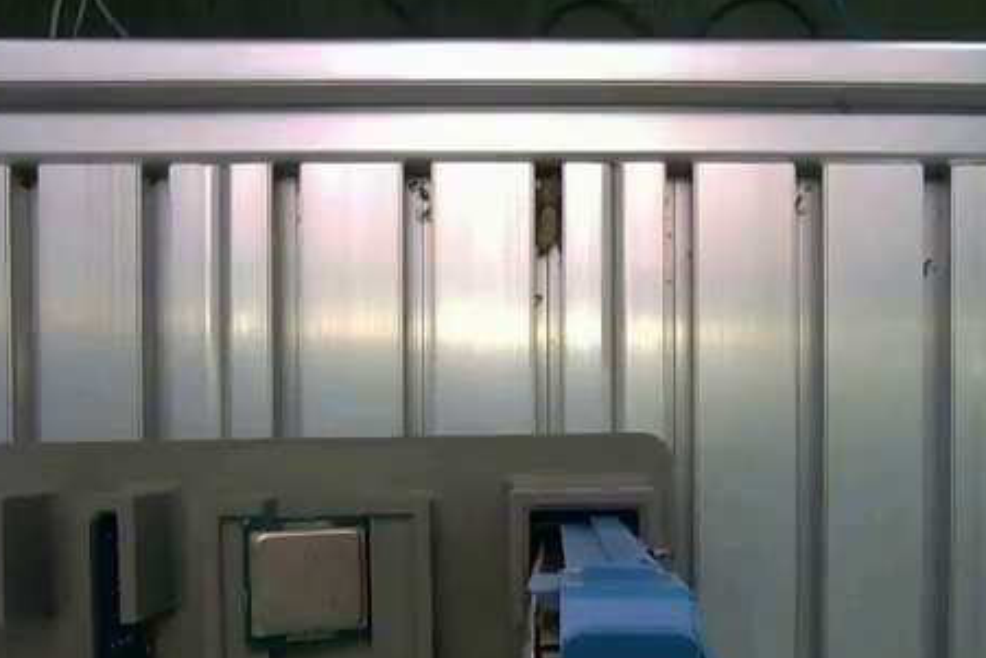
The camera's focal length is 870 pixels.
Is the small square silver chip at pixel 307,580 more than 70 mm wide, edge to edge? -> no
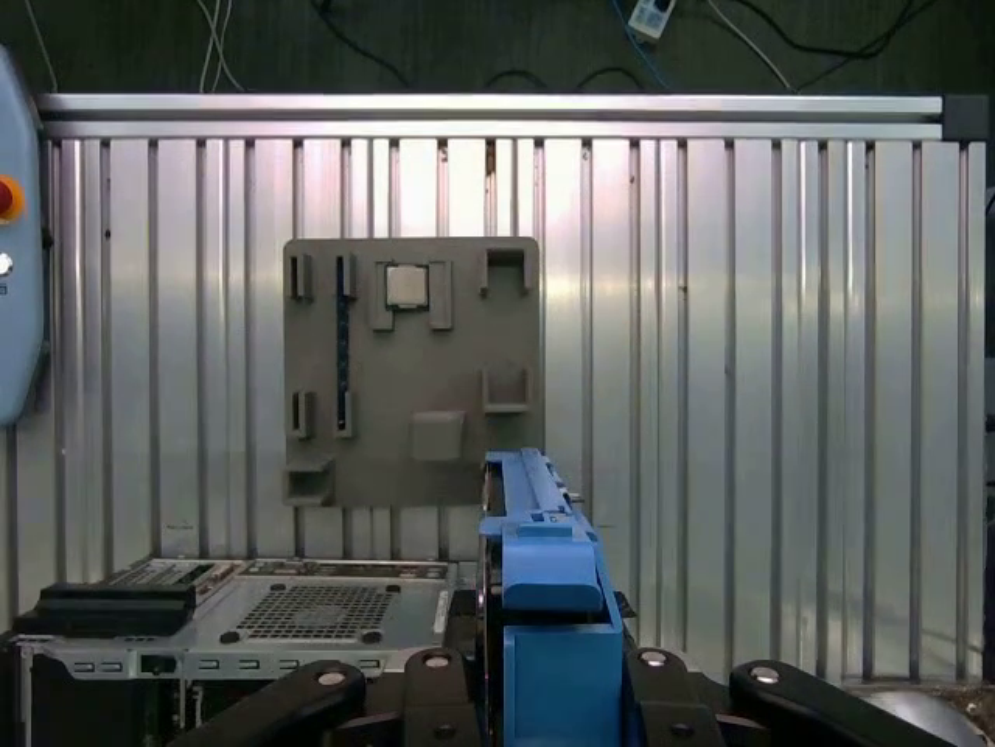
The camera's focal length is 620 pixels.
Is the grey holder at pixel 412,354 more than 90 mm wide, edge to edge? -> yes
